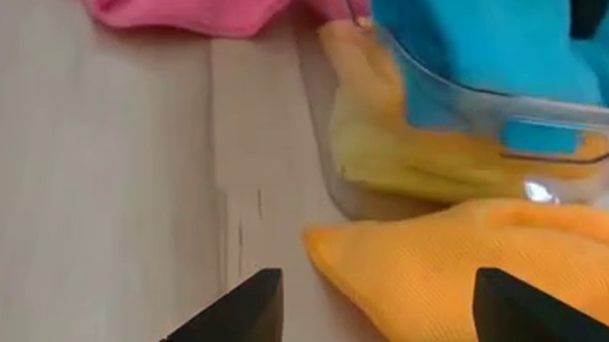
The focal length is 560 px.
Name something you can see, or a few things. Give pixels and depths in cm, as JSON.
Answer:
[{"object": "blue towel", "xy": [511, 28], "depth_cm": 23.7}]

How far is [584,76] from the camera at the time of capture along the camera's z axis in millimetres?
250

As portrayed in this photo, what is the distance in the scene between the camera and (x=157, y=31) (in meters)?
0.34

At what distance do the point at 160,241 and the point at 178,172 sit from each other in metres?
0.04

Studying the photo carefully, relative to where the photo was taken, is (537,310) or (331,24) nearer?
(537,310)

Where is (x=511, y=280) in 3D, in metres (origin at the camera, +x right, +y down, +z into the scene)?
(0.037, 0.020, 0.096)

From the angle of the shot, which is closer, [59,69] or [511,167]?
[511,167]

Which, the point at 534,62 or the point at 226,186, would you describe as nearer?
the point at 534,62

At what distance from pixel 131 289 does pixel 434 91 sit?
0.15m

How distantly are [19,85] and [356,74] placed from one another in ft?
0.55

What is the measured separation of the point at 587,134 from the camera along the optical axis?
0.23m

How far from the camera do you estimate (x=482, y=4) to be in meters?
0.23

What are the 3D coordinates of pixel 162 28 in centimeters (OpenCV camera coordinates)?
(-8.4, -8.5, 34.2)

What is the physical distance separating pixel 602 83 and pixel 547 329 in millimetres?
218

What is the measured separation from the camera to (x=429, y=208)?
11.67 inches

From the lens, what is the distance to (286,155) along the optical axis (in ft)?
0.99

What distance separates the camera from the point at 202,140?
294mm

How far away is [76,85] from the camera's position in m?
0.30
